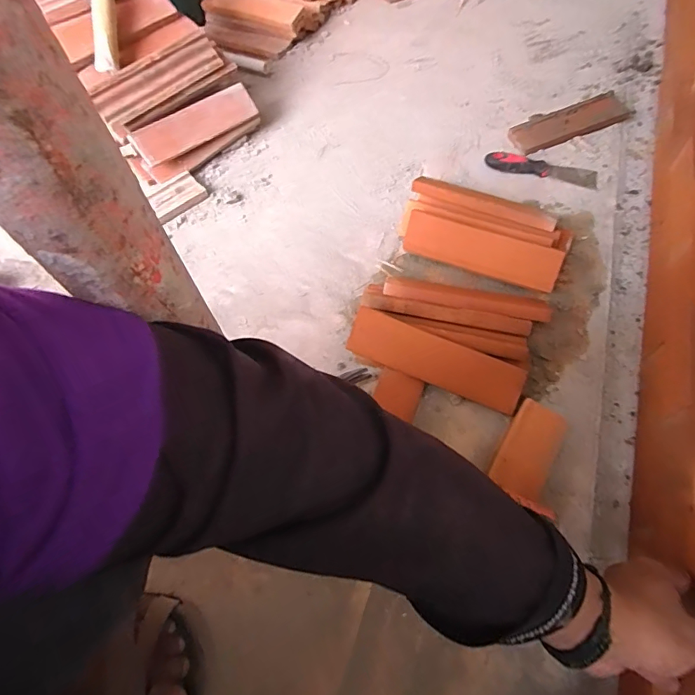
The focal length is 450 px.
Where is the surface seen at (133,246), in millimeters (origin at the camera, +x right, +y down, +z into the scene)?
(-74, -36, 162)

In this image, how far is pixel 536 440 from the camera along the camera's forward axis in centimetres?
51.6

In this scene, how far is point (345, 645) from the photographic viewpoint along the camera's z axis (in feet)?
1.583

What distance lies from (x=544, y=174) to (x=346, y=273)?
0.412 meters

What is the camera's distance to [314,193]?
0.807 meters

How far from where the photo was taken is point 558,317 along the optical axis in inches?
25.11

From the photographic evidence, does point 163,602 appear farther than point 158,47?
No

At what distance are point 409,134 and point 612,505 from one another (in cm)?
73.4

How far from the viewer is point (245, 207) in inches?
31.79

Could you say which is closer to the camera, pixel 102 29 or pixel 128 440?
pixel 128 440

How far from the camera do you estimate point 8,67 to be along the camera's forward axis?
0.105 metres

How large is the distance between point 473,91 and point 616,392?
707 millimetres

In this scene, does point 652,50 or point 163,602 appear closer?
point 163,602

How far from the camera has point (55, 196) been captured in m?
0.132

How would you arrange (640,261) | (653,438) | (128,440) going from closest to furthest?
(128,440) → (653,438) → (640,261)

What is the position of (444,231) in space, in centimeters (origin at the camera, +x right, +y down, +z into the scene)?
(15.2, -18.0, 67.2)

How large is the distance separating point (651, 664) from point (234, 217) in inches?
30.77

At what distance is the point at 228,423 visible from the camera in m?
0.179

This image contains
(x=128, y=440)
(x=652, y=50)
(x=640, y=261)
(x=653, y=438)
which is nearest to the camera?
(x=128, y=440)

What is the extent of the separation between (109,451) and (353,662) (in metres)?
0.448

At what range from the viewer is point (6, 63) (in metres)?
0.104

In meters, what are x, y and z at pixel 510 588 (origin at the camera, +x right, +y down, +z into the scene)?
(0.094, 0.137, 0.255)

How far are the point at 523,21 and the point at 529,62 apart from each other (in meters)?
0.176
